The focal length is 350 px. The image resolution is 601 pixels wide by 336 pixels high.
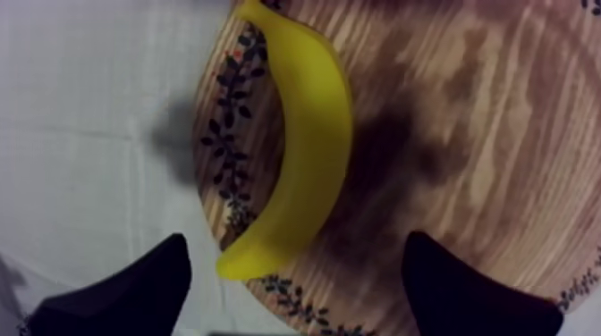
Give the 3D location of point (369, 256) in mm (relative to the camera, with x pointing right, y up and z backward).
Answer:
(37, -55, -210)

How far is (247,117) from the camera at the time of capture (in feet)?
0.613

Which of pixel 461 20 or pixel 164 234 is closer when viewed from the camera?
pixel 461 20

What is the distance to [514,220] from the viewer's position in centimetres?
18.9

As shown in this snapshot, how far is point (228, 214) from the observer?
0.675 ft

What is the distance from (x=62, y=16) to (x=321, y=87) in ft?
0.678

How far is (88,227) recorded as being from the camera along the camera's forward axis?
245mm

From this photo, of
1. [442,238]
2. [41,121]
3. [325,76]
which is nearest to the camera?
[325,76]

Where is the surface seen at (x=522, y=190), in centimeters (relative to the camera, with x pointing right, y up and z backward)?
(12.9, -1.3, -18.3)

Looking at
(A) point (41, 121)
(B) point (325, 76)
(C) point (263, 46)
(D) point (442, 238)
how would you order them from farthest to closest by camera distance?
(A) point (41, 121), (D) point (442, 238), (C) point (263, 46), (B) point (325, 76)

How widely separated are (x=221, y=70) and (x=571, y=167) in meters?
0.218

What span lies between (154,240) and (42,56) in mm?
174

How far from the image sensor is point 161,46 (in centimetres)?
19.0

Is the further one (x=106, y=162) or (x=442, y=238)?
(x=106, y=162)

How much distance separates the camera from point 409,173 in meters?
0.192

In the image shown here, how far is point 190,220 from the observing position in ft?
0.741

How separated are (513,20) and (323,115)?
4.71 inches

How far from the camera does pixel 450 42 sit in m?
0.164

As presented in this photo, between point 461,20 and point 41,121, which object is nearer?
point 461,20

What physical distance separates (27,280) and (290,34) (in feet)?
1.330

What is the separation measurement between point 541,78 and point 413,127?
0.083 m

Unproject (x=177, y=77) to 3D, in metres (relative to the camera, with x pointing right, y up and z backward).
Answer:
(-0.081, 0.056, -0.195)

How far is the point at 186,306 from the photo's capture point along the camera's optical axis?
25.2cm
